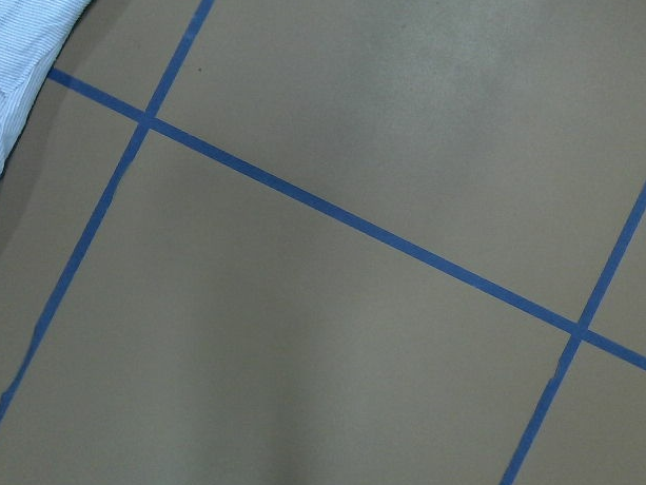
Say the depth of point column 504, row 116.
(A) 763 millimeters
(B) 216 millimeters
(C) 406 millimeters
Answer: (C)
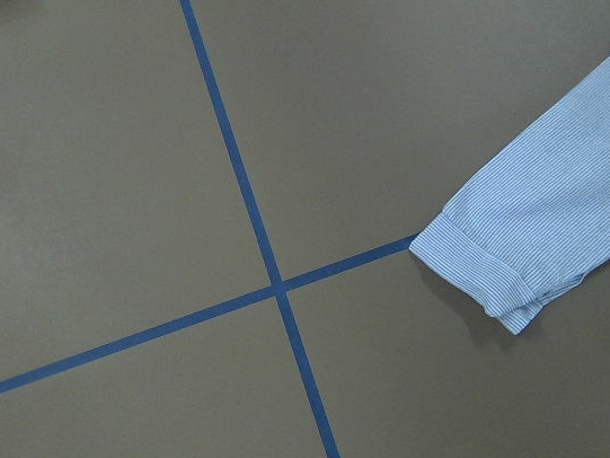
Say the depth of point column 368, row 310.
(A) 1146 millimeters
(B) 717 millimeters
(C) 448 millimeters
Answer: (C)
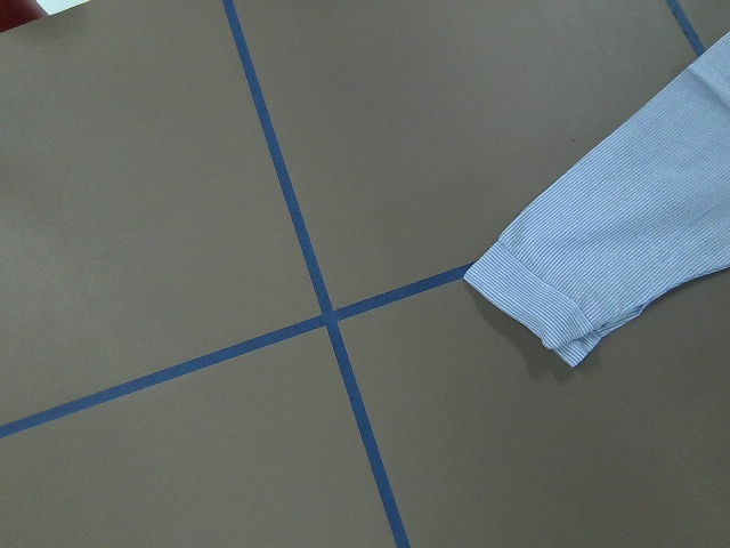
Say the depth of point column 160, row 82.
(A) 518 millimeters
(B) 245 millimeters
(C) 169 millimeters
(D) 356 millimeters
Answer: (A)
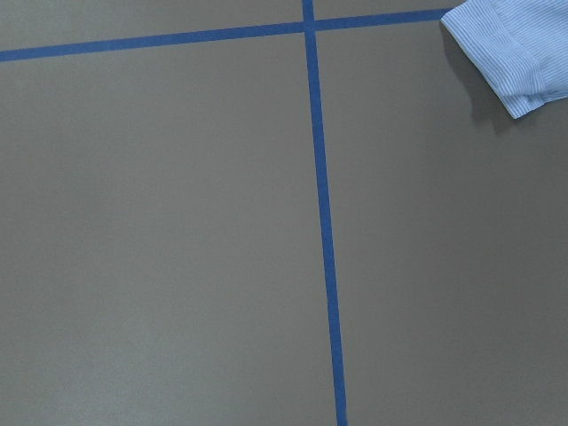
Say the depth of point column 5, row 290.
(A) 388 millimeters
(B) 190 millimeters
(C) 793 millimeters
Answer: (A)
